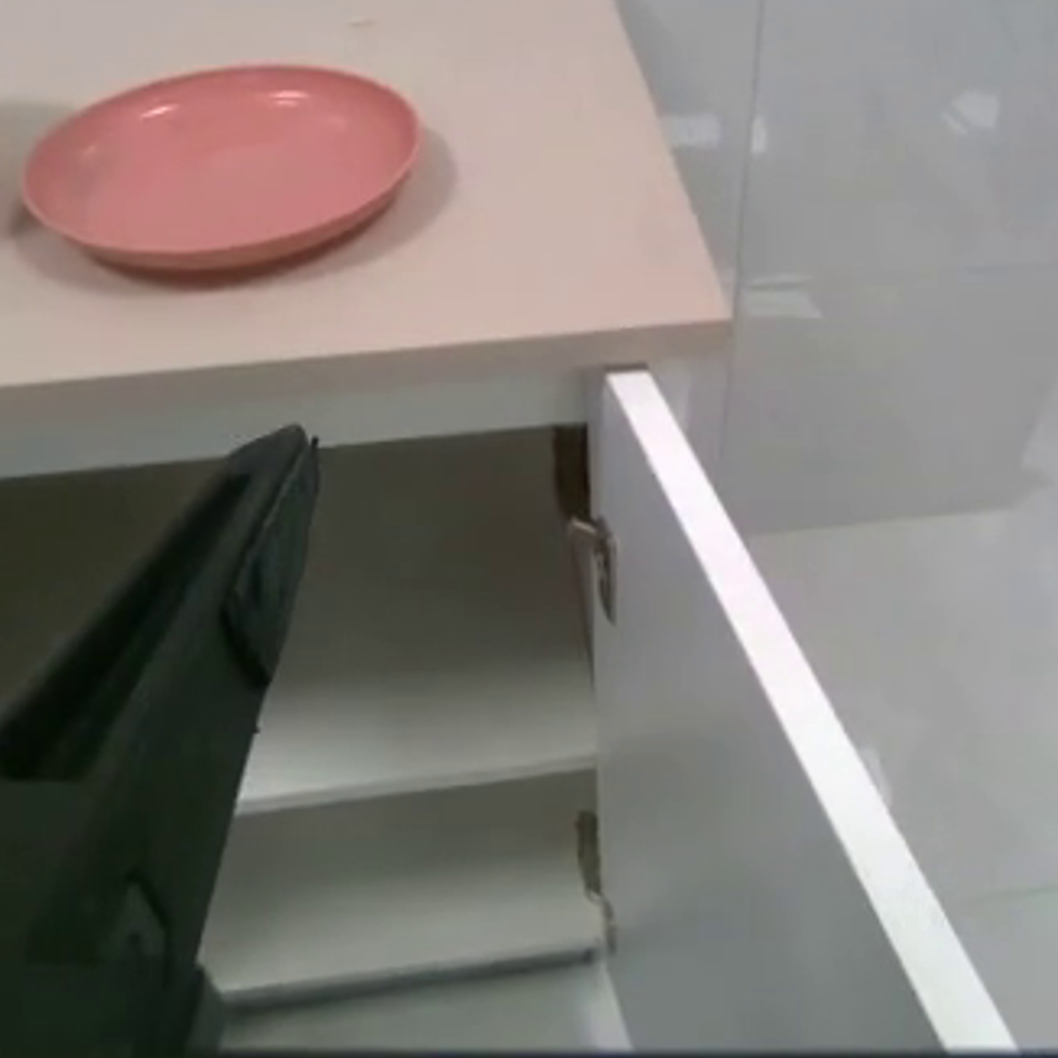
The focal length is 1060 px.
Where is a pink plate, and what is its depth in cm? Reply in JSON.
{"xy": [232, 163], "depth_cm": 48.4}
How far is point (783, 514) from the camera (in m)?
1.317
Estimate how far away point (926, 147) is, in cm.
101.1
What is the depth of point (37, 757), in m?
0.081
